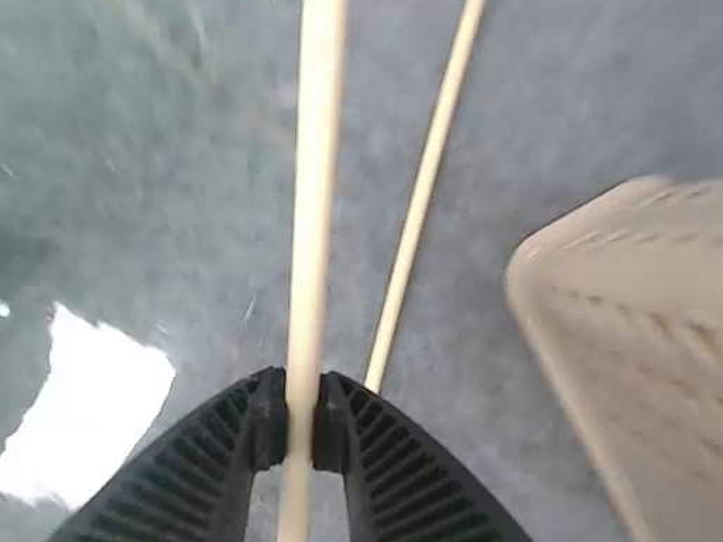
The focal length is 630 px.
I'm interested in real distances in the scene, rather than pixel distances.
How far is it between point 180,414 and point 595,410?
149 millimetres

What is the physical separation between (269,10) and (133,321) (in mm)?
120

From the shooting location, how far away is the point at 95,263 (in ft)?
0.74

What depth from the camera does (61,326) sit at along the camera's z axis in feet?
0.74

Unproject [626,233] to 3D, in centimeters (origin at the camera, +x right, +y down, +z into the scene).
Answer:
(7.5, -1.1, 18.3)

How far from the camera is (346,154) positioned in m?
0.23

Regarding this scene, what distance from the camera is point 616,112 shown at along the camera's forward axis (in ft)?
0.78

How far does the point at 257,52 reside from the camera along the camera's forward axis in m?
0.23

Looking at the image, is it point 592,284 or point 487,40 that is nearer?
point 592,284

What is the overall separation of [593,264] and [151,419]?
161 millimetres

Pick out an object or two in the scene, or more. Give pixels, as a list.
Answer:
- single chopstick (317, 161)

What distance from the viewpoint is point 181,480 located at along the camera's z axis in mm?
96

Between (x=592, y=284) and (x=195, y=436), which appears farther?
(x=592, y=284)

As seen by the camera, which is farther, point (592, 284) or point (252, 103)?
point (252, 103)

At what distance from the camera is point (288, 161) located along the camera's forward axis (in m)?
0.23

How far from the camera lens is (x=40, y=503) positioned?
0.750 ft

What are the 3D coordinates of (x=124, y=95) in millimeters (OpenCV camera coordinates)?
(-82, -61, 222)

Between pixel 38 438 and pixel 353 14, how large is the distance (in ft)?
0.62
